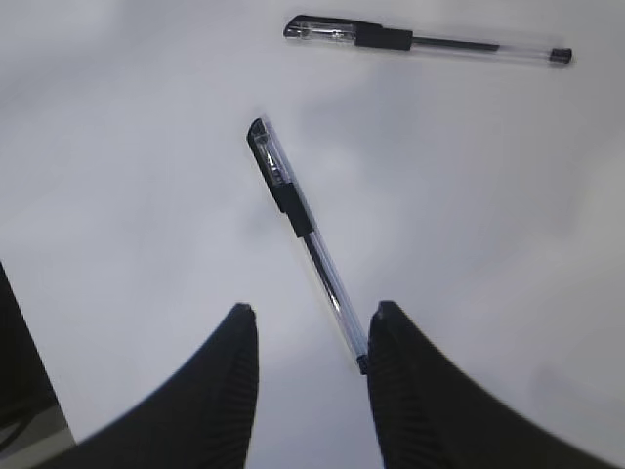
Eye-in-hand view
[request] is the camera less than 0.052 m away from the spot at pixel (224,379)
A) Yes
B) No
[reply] B
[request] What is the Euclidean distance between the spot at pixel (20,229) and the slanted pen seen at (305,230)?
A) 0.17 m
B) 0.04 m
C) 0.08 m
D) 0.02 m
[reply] A
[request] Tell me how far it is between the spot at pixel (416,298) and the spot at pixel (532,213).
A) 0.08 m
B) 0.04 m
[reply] A
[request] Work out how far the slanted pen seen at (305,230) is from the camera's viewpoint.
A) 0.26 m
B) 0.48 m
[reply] A
